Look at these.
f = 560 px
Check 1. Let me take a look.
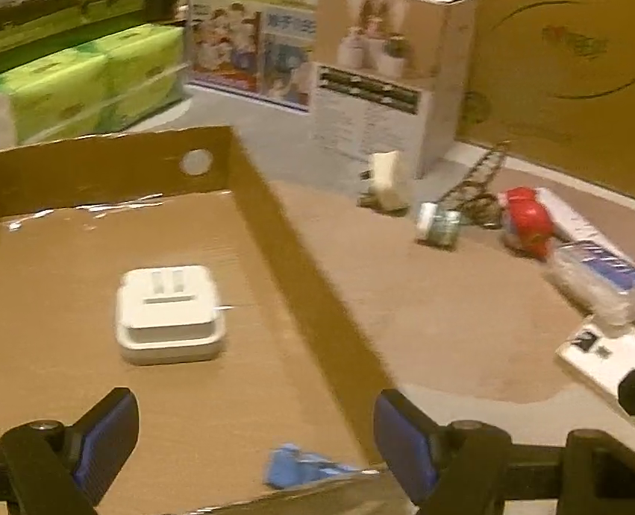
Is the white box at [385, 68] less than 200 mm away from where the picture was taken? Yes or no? No.
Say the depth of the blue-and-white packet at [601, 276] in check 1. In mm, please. 385
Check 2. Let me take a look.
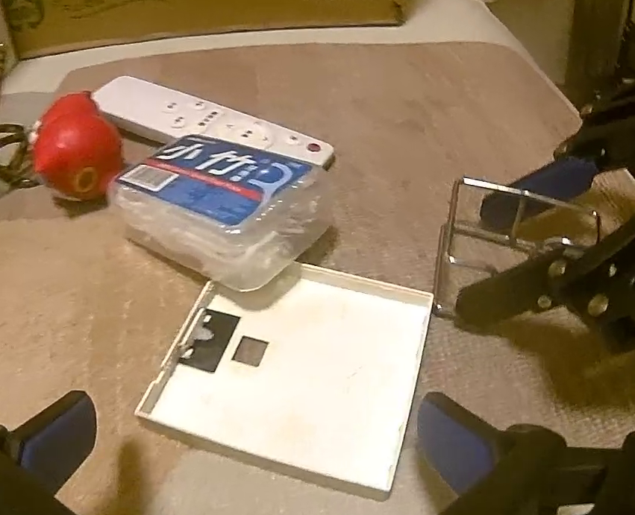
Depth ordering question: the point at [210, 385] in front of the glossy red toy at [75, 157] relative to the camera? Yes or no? Yes.
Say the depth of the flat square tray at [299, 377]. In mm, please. 198
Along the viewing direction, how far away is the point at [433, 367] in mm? 203
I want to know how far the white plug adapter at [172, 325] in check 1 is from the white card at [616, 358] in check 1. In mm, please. 314
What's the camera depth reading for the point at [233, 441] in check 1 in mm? 283
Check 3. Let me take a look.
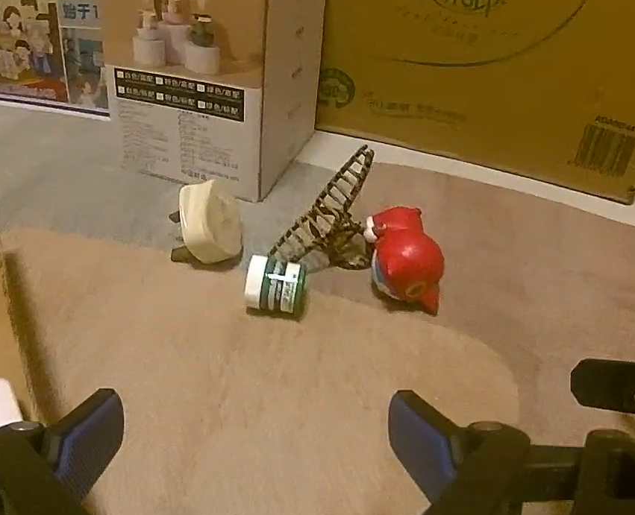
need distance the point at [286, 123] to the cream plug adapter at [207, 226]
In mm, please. 131
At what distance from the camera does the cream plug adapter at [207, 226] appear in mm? 334
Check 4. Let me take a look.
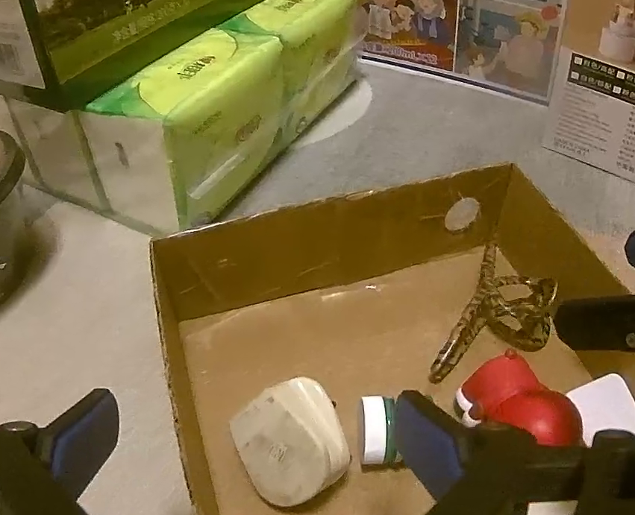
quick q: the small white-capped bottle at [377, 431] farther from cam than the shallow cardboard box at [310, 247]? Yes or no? No.
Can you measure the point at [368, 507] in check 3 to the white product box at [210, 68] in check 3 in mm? 288
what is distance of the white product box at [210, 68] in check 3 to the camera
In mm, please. 356
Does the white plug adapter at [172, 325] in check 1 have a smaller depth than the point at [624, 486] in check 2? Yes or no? No.
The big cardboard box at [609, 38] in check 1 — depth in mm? 505
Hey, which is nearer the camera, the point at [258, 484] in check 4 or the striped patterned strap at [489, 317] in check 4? point at [258, 484] in check 4
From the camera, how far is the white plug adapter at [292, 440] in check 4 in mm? 216
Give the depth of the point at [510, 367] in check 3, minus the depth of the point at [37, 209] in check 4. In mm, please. -76
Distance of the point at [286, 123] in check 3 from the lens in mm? 424
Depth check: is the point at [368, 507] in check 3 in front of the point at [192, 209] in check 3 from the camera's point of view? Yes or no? Yes.
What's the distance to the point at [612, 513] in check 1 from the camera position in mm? 64
